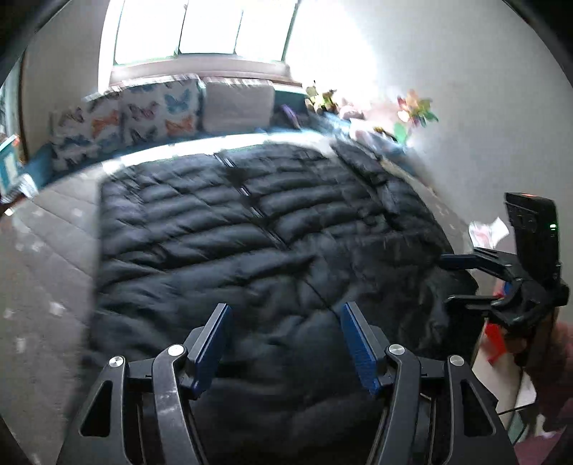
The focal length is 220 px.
I'd like the distance from the camera to the butterfly cushions at (143, 111).
105.6cm

Which is at less depth: the black puffer jacket at (251, 233) or the surface at (404, 123)?
the black puffer jacket at (251, 233)

checking depth order, the surface at (111, 345) or the surface at (138, 287) nearer the camera?
the surface at (111, 345)

Distance between the surface at (356, 166) and the butterfly cushions at (143, 111) please
149.6cm

Which has more distance from the camera: the surface at (306, 86) or the surface at (356, 166)?
the surface at (306, 86)

For this image, determine the depth of the surface at (217, 283).
18.5cm

